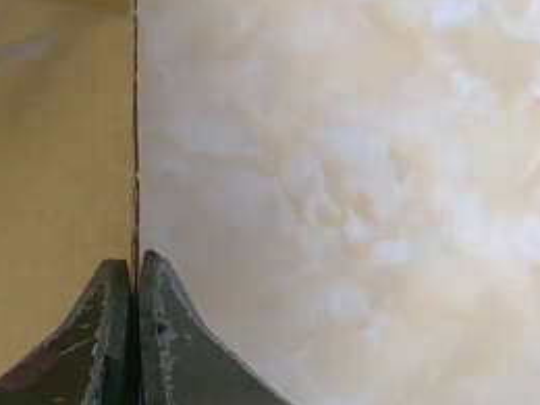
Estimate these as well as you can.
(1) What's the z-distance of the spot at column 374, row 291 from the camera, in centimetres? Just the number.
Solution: 26.3
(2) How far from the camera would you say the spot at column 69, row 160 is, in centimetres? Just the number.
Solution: 19.8
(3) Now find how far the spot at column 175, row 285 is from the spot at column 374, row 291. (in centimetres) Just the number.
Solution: 14.1
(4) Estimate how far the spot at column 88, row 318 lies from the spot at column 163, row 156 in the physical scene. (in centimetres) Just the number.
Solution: 14.1
